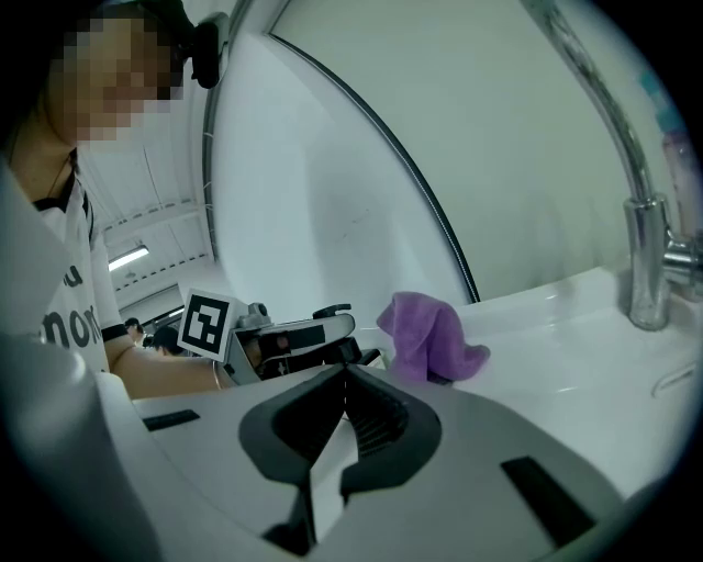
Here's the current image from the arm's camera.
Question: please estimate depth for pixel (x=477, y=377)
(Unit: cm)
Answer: 13.7 centimeters

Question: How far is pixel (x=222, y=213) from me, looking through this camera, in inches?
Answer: 50.3 inches

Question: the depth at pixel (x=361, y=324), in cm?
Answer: 38.4 centimeters

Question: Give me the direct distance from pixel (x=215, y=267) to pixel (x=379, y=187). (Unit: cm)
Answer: 412.6 centimeters

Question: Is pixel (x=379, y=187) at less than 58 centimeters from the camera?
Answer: yes

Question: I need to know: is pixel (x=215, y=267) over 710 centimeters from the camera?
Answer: no

